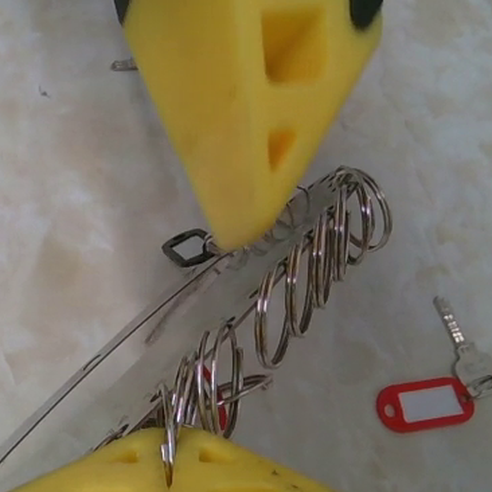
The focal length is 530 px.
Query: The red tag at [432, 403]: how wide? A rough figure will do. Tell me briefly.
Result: Around 2 cm across.
